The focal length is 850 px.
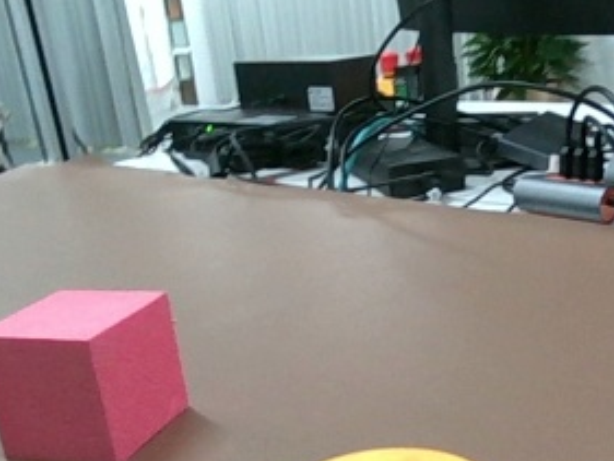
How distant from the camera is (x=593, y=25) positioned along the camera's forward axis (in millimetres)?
851

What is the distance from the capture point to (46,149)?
1.26m

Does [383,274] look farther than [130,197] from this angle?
No

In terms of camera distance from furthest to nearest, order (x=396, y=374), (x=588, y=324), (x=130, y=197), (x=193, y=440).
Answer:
(x=130, y=197) → (x=588, y=324) → (x=396, y=374) → (x=193, y=440)

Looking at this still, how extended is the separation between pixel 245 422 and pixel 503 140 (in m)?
0.64

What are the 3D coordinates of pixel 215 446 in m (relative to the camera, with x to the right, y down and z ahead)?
(-0.039, 0.095, 0.373)

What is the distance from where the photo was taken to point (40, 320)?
384 millimetres

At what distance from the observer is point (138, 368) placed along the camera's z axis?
0.38 m

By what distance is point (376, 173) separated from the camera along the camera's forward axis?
0.91 metres

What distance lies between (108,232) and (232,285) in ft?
0.82

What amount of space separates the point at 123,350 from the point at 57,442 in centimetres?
5.0

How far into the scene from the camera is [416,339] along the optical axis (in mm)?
466

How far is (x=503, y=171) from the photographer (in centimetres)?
94.1

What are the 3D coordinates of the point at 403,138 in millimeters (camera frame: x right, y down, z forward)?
(117, -108, 1023)

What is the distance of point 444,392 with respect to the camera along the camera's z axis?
39.4cm

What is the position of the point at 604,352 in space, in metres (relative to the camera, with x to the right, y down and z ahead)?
(0.150, 0.062, 0.410)

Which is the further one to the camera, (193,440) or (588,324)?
(588,324)

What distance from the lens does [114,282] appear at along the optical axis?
0.65m

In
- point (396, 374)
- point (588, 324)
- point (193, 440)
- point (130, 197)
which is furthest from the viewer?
point (130, 197)

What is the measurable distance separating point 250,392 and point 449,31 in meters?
0.70

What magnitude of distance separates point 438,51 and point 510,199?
0.28 meters

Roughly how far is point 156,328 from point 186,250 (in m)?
0.33

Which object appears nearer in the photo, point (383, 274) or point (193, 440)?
point (193, 440)
